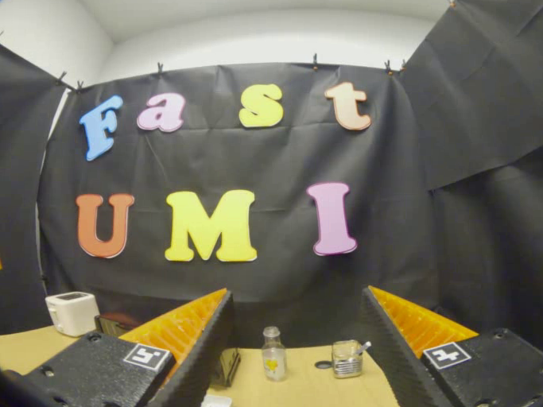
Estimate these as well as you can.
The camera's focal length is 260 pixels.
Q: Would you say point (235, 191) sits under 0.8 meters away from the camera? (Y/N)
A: N
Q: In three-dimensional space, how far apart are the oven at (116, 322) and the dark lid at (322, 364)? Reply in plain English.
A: The Euclidean distance from the oven at (116, 322) to the dark lid at (322, 364) measures 0.596 meters.
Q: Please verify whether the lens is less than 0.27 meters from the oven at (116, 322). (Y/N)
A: N
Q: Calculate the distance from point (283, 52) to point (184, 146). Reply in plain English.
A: The real-world distance between point (283, 52) and point (184, 146) is approximately 1.172 meters.
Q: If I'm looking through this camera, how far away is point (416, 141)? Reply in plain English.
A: Point (416, 141) sits 0.962 meters from the camera.
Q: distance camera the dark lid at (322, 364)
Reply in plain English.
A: The distance from the camera to the dark lid at (322, 364) is 0.611 meters.
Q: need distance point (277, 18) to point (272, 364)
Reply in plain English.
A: The segment joining point (277, 18) and point (272, 364) has a length of 2.551 meters.
